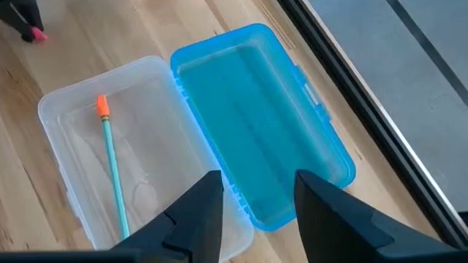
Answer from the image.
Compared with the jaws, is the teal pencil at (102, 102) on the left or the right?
left
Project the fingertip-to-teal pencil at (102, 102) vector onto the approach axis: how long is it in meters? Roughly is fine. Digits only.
0.23
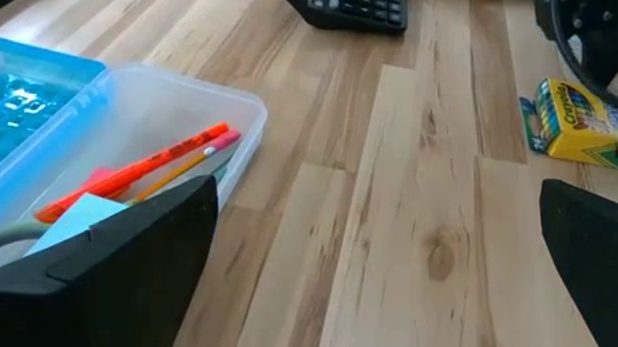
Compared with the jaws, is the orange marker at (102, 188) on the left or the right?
left
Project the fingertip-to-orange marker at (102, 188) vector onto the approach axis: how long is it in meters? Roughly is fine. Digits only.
0.15
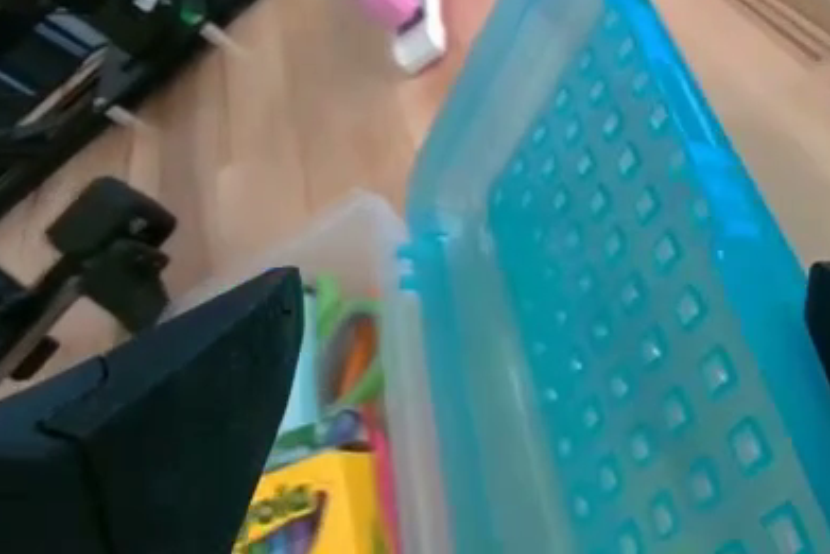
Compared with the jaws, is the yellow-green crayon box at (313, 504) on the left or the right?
left
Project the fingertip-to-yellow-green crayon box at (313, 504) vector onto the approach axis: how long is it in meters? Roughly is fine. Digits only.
0.09
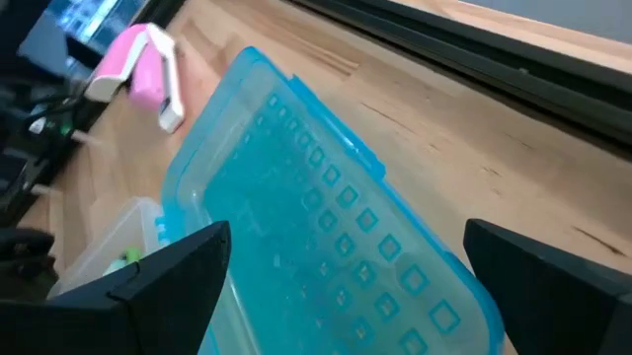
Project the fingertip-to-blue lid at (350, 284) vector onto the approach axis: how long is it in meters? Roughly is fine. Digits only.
0.04
